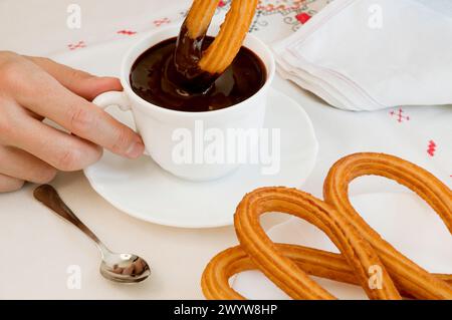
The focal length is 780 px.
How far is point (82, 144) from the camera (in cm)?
48.4
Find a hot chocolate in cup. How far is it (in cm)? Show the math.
Location: (194, 129)
Endpoints: (99, 95), (256, 139)
Span in pixels = sqrt((256 - 99)^2 + (139 - 95)^2) = 163 px
True span ≈ 10.0 cm
Depth = focal length * true span / span in pixels = 780 * 10.0 / 163 = 47.9 cm
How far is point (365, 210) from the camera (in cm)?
46.5
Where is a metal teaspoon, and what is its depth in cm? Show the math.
Location: (109, 258)
Endpoints: (36, 188), (140, 281)
Span in pixels = sqrt((140 - 36)^2 + (281 - 188)^2) = 140 px
True span ≈ 8.1 cm
Depth = focal length * true span / span in pixels = 780 * 8.1 / 140 = 45.1 cm
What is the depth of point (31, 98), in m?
0.468
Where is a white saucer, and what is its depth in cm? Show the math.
Location: (203, 197)
Endpoints: (108, 201), (317, 146)
Span in pixels = sqrt((317 - 108)^2 + (201 - 146)^2) = 216 px
True span ≈ 13.6 cm
Depth = focal length * true span / span in pixels = 780 * 13.6 / 216 = 49.1 cm
